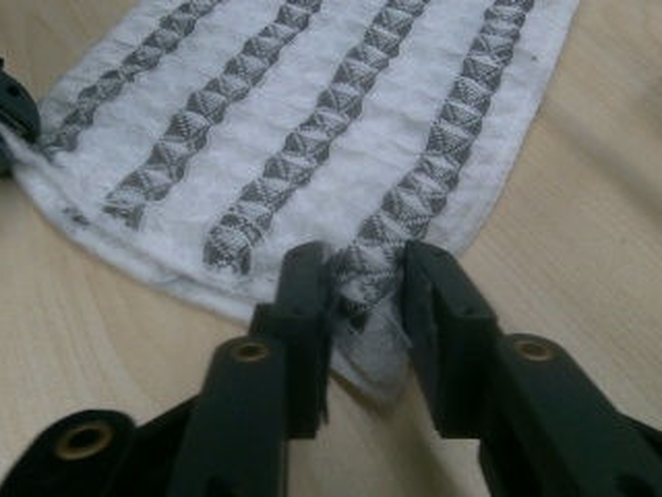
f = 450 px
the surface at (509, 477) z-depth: 63 millimetres
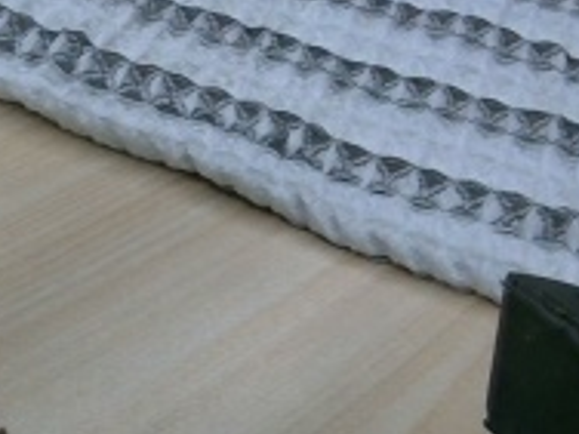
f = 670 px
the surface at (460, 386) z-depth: 144 millimetres
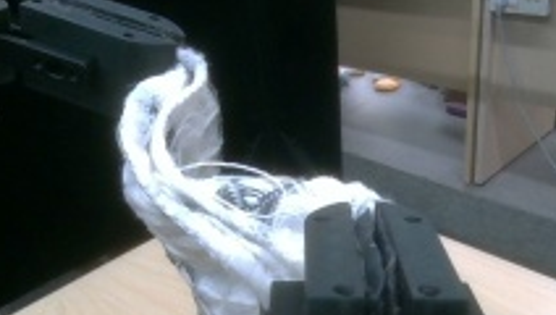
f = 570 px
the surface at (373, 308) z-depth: 82 millimetres
